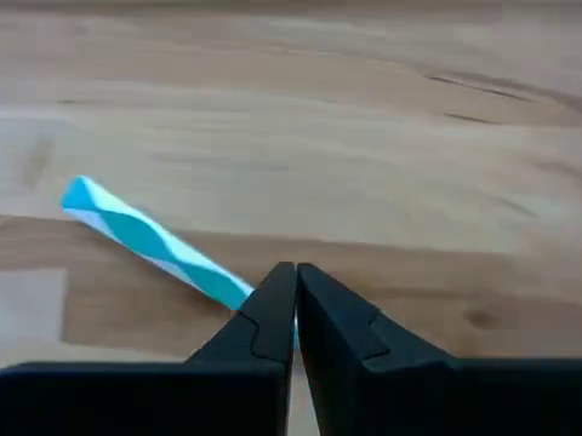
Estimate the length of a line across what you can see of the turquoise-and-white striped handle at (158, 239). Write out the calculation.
Physical size ≈ 1.3 cm
Endpoints: (146, 260), (165, 229)
Size in the image = √((165 - 146)² + (260 - 229)²) = 36 px
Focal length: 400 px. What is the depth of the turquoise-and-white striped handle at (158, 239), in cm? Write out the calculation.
Distance = focal length · physical size / size in the image = 400 · 1.3 / 36 = 14.4 cm
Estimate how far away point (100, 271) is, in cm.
15.0
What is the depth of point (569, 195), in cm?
13.3
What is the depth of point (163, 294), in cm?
14.6
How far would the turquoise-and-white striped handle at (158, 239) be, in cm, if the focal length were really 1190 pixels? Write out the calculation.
Distance = focal length · physical size / size in the image = 1190 · 1.3 / 36 = 43.0 cm
